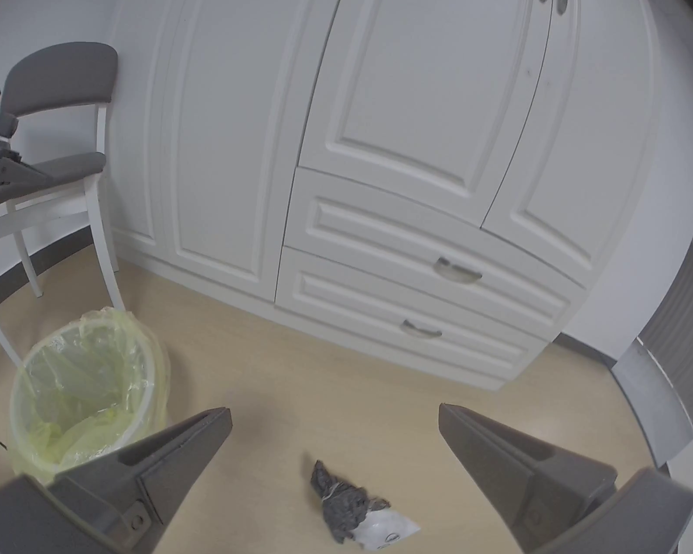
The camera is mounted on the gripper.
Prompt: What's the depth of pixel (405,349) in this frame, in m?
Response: 0.619 m

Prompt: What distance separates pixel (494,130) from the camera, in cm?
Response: 34.3 cm

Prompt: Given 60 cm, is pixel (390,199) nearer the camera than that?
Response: yes

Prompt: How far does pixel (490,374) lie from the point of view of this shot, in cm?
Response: 61.1 cm

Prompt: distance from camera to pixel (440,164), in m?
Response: 0.394 m

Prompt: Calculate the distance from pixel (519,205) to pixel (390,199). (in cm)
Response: 27.2 cm

